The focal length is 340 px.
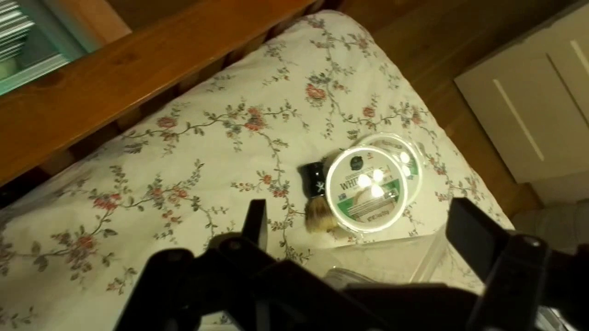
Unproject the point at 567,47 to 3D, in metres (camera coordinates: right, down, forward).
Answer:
(1.109, -0.495, 1.389)

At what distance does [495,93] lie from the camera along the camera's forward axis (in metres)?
1.72

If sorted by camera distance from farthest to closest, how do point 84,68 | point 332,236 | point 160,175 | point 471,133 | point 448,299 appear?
1. point 471,133
2. point 332,236
3. point 160,175
4. point 84,68
5. point 448,299

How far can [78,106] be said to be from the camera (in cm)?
32.0

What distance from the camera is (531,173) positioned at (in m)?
1.78

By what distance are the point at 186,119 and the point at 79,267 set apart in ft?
0.73

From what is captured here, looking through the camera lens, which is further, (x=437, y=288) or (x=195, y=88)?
(x=195, y=88)

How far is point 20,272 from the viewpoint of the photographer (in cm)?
36.7

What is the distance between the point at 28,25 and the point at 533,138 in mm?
1971

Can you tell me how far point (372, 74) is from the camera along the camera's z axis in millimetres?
616

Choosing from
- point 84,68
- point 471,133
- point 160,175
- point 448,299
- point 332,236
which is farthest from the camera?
point 471,133

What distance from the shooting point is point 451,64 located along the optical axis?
6.077ft

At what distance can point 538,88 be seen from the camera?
1550 mm

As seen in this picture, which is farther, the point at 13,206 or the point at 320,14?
the point at 320,14

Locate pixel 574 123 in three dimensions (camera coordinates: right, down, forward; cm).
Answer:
(123.9, -19.7, 151.3)

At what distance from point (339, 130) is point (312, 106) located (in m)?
0.06

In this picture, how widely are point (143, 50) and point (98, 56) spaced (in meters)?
0.04

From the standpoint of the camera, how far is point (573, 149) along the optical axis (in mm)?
1566

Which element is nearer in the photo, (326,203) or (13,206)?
(13,206)

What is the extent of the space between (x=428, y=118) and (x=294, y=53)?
29.3 cm

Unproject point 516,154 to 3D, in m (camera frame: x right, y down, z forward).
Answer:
(1.161, -0.069, 1.793)

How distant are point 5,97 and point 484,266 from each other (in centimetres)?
38.3

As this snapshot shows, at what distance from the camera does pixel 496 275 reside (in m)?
0.09
